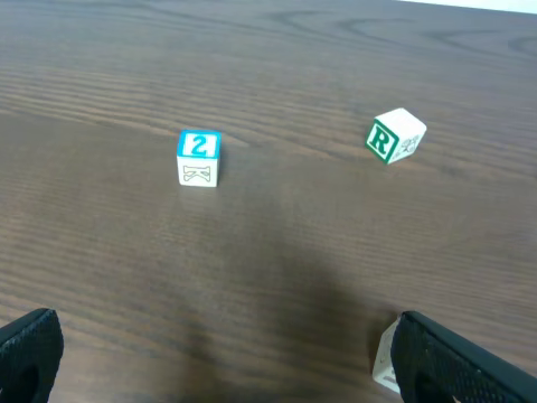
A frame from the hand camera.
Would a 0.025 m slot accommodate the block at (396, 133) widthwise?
nope

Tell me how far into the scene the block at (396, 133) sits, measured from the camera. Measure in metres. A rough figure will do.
~0.28 m

